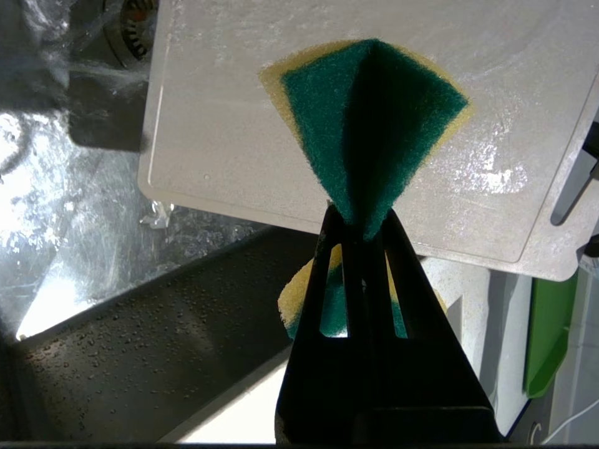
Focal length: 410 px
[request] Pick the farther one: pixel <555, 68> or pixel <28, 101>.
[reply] pixel <28, 101>
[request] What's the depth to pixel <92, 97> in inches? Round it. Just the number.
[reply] 16
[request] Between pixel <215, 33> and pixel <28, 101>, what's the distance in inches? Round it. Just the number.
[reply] 9
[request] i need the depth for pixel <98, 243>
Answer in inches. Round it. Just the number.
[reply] 17
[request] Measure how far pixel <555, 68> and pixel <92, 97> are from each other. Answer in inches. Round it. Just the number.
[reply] 16
